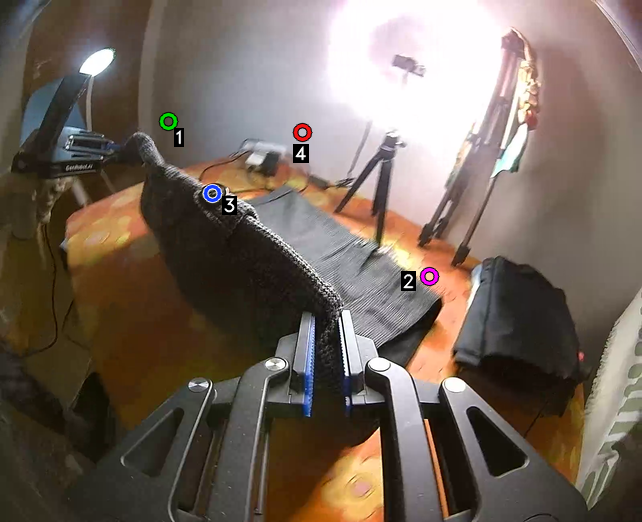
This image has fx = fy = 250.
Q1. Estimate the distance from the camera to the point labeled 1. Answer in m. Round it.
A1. 1.09 m

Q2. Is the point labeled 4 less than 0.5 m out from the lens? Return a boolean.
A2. false

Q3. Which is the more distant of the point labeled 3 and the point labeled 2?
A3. the point labeled 2

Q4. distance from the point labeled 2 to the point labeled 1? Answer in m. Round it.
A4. 1.53 m

